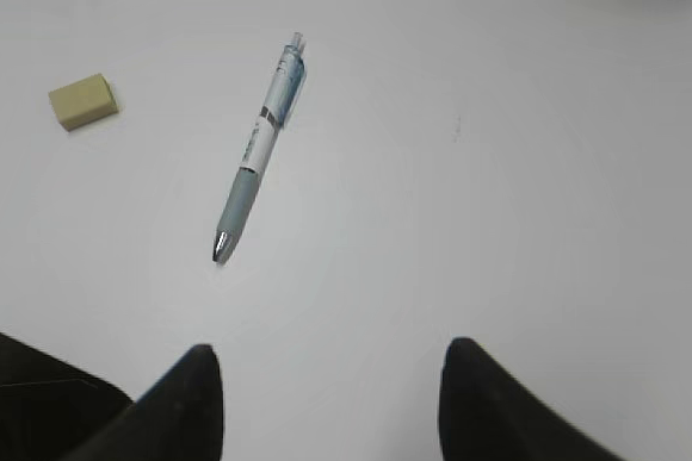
To aim the arm at the pen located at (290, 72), jog it 19 millimetres left and 34 millimetres up.
Lining my fingers up with the eraser takes a sideways move of 136 millimetres left.
The tool-frame vertical offset from the gripper line to the eraser comes out to 19 millimetres up.
Measured from the camera, the pen is 340 millimetres away.
